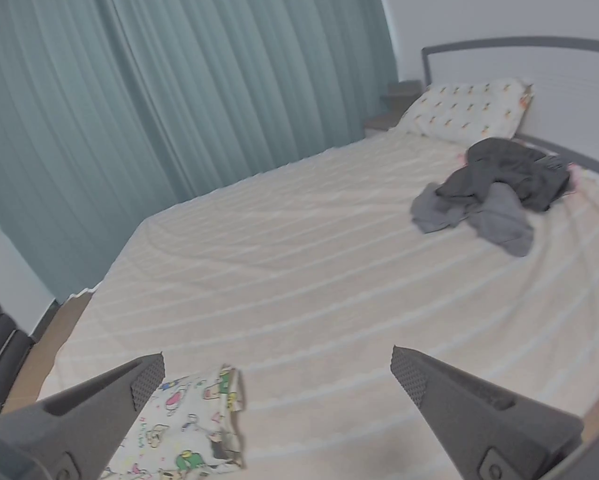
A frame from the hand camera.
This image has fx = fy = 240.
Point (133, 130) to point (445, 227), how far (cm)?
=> About 167.2 centimeters, straight-line.
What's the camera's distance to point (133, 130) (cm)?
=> I'd say 122.2 centimeters.
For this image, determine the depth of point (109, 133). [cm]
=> It's about 117.5 centimeters away.
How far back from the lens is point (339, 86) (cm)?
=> About 149.2 centimeters.
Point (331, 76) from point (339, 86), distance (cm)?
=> About 9.8 centimeters apart.
